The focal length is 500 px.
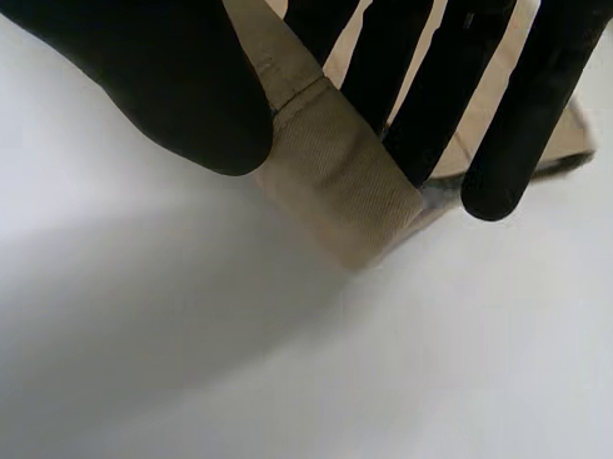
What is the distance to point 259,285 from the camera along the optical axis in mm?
223

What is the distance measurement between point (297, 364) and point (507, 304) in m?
0.144

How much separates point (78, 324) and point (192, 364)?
44 mm

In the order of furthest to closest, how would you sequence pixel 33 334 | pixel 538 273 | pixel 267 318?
pixel 538 273
pixel 267 318
pixel 33 334

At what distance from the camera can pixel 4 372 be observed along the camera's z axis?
0.175m

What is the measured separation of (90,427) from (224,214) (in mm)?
98

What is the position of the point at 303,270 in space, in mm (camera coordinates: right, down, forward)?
(-1, 19, 236)

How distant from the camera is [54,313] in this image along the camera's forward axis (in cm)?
18.5

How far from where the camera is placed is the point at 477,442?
0.242 m

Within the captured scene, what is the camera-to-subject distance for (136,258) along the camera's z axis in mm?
204

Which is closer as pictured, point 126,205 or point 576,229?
point 126,205

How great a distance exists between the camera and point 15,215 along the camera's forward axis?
0.191 m

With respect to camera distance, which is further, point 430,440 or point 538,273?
point 538,273

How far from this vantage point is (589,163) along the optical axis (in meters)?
0.412

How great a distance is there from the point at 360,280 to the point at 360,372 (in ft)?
0.145

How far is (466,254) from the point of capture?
0.952 ft

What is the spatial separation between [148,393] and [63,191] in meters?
0.086

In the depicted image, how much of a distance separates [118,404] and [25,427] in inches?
1.12

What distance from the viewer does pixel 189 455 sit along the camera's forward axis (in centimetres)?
18.8

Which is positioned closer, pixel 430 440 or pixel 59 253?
pixel 59 253

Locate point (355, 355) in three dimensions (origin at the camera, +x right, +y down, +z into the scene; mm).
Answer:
(23, 58, 230)

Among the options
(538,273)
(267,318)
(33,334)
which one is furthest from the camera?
(538,273)

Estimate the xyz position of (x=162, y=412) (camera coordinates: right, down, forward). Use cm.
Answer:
(-5.3, 6.7, 18.9)
